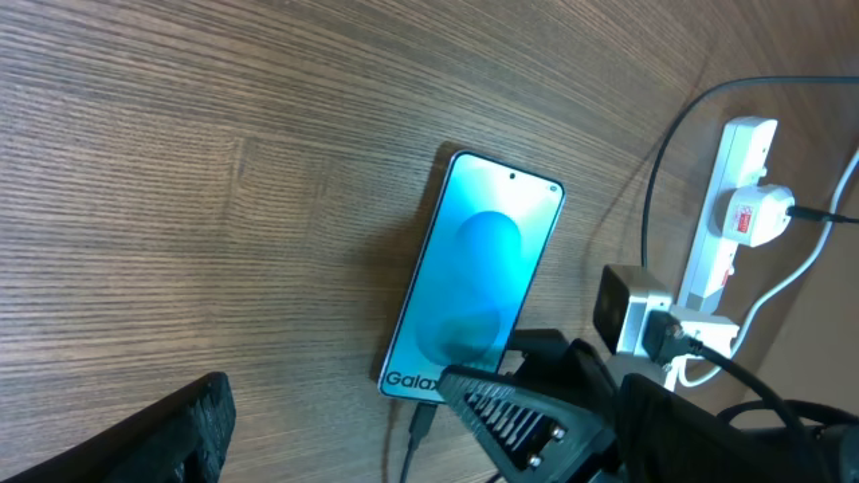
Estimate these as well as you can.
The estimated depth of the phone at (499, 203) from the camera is 9.2 inches.
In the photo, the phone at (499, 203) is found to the right of the gripper.
